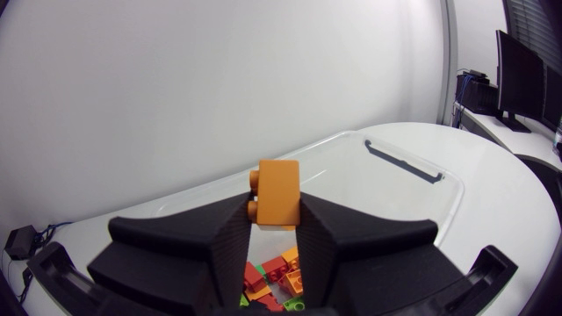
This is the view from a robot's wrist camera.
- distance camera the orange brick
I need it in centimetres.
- 9.4 cm from the camera.
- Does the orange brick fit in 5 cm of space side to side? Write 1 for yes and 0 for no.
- 1
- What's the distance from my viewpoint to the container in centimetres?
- Roughly 19.8 cm.
